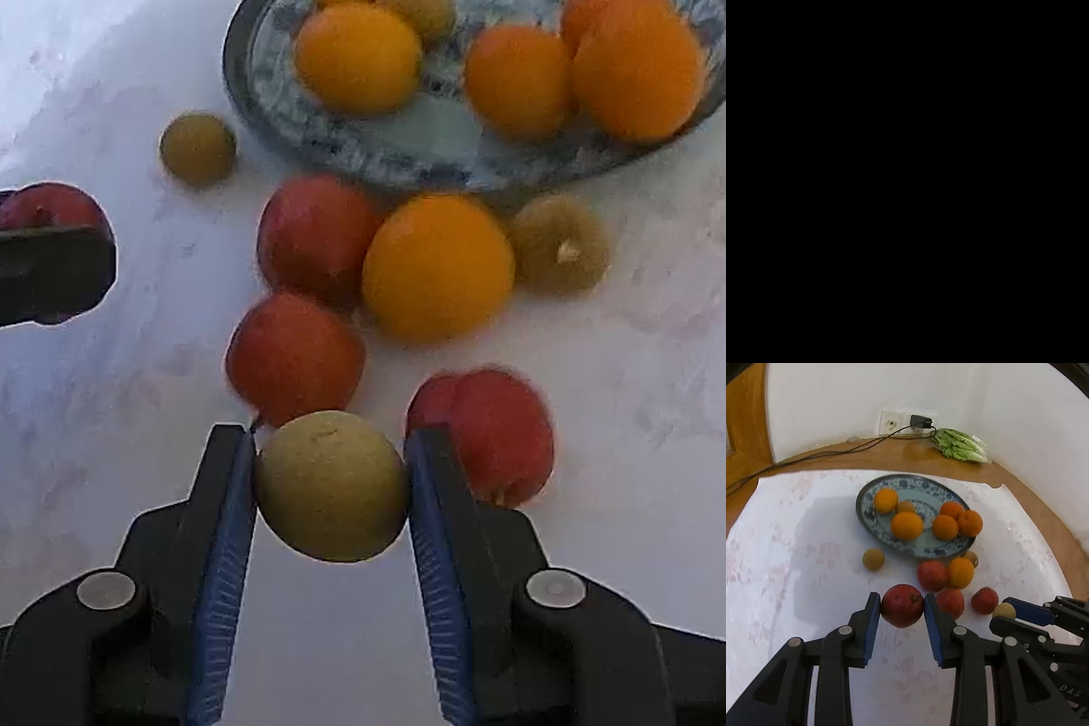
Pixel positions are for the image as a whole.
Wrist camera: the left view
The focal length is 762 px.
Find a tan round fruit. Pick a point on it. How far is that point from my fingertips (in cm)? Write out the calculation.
Where the fingertips would meet: at (343, 461), depth ≈ 12.9 cm
Tan round fruit: at (332, 485), depth ≈ 10.8 cm
Forward = object depth - fingertip depth = 10.8 - 12.9 = -2.1 cm
Right of the fingertips ≈ -0.2 cm
Down from the fingertips ≈ -0.2 cm
Total distance = √(forward² + right² + down²) = √((-2.1)² + (-0.2)² + (-0.2)²) = 2.1 cm
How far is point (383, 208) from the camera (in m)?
0.196
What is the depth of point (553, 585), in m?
0.076
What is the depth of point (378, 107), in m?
0.224
